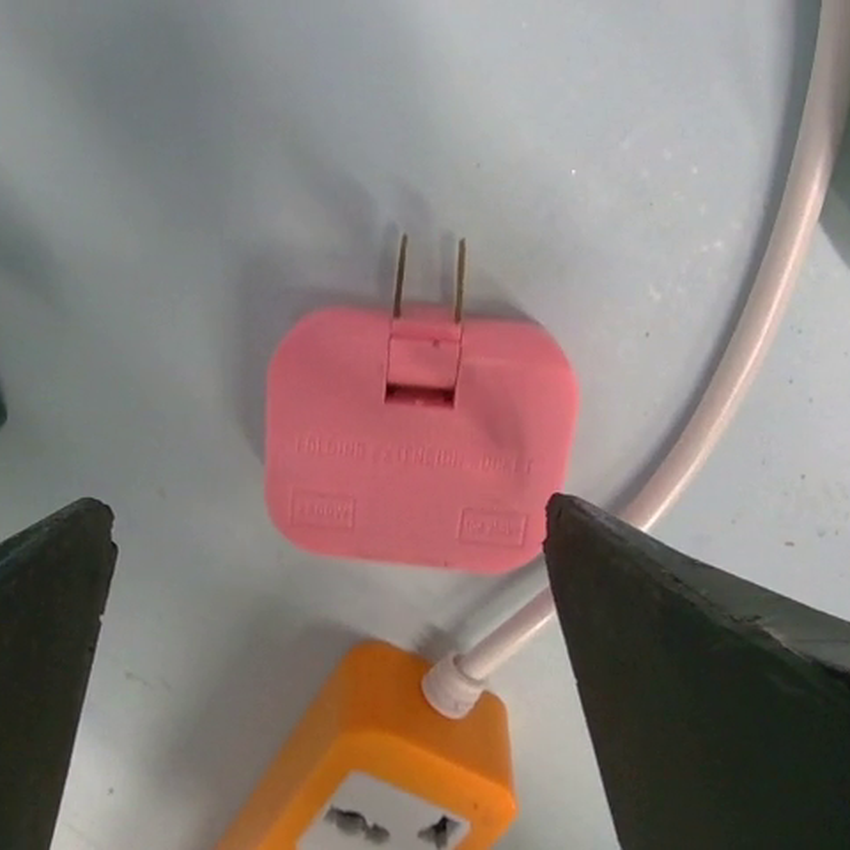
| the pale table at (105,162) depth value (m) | 0.164 |
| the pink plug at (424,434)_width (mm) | 66 |
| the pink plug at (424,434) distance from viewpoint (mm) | 163 |
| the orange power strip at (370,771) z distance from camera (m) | 0.182 |
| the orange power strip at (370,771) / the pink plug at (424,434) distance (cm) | 8.4 |
